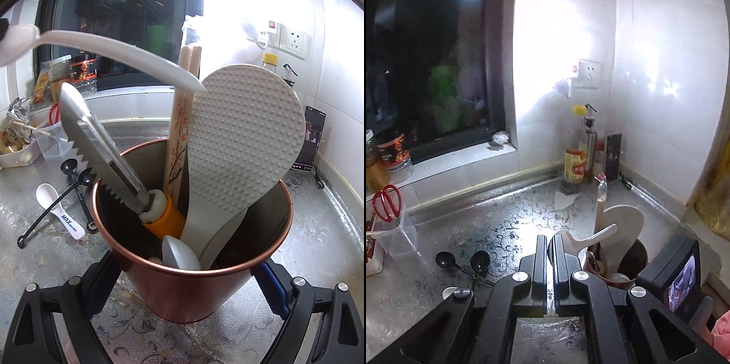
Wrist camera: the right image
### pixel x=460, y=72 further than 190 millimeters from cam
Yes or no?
Yes.

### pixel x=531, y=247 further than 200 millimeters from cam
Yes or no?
Yes.

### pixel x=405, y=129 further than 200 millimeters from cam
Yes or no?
Yes.

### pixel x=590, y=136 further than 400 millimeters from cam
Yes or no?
Yes.

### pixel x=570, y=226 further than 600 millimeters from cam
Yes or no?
No.

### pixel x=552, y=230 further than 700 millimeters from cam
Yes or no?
No.

